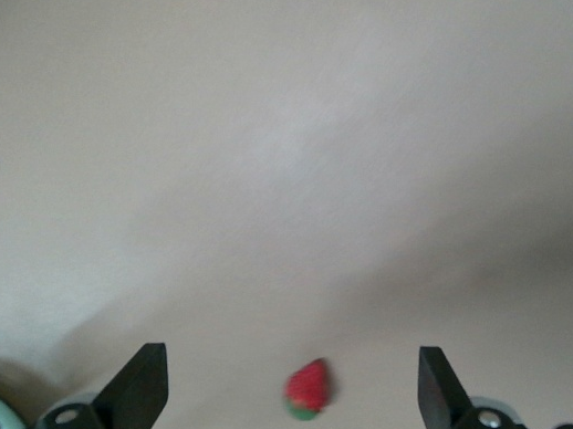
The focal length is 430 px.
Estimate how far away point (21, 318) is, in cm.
38.9
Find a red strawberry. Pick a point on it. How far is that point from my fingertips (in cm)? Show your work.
Where the fingertips would meet: at (296, 354), depth ≈ 16.4 cm
Red strawberry: at (308, 385), depth ≈ 31.1 cm
Forward = object depth - fingertip depth = 31.1 - 16.4 = 14.7 cm
Right of the fingertips ≈ -0.1 cm
Down from the fingertips ≈ 7.7 cm
Total distance = √(forward² + right² + down²) = √(14.7² + (-0.1)² + 7.7²) = 16.6 cm
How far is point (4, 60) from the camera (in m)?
0.36
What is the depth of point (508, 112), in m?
0.26
